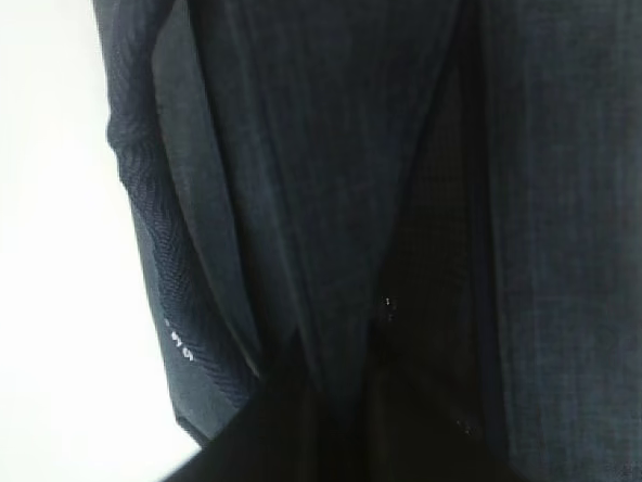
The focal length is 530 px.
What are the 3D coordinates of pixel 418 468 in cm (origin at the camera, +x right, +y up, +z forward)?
(1.2, -2.8, 6.7)

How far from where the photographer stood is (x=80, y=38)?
235mm

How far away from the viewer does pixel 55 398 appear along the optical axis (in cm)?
27.2

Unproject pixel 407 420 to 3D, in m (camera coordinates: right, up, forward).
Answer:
(0.013, -0.026, 0.079)

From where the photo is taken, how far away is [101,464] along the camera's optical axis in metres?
0.277

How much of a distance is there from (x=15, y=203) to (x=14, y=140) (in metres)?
0.029

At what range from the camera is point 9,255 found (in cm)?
25.8

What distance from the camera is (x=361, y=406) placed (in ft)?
0.278

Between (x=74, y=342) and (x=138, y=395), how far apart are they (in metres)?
0.040

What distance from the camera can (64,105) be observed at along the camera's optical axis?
9.52 inches

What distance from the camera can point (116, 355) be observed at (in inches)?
10.39

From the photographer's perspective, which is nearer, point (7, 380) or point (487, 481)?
point (487, 481)

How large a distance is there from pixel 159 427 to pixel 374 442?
0.730 feet

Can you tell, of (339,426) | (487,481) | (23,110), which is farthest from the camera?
(23,110)

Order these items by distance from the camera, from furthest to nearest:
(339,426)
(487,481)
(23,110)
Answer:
1. (23,110)
2. (339,426)
3. (487,481)

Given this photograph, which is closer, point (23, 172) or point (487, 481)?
point (487, 481)

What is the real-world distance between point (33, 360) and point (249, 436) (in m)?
0.236

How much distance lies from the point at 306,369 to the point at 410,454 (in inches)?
1.03

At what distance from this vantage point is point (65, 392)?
0.271m

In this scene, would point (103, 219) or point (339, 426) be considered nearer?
point (339, 426)

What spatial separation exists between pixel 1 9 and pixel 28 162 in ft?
0.222

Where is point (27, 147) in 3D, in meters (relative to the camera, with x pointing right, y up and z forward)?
(-0.134, 0.043, 0.247)

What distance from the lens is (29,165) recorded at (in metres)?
0.248
